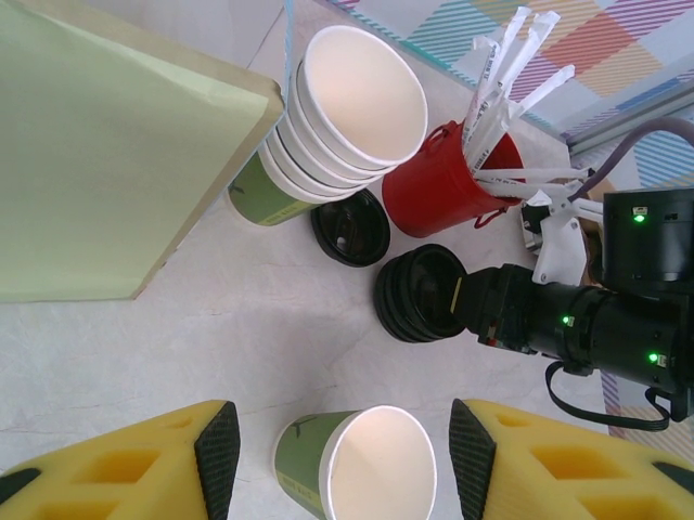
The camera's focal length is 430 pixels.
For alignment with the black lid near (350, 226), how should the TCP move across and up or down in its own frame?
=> 10 mm to the right, then 85 mm down
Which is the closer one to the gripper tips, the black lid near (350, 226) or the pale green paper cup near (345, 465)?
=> The pale green paper cup
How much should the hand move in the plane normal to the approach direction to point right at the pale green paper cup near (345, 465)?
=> 3 mm to the right, then 229 mm down
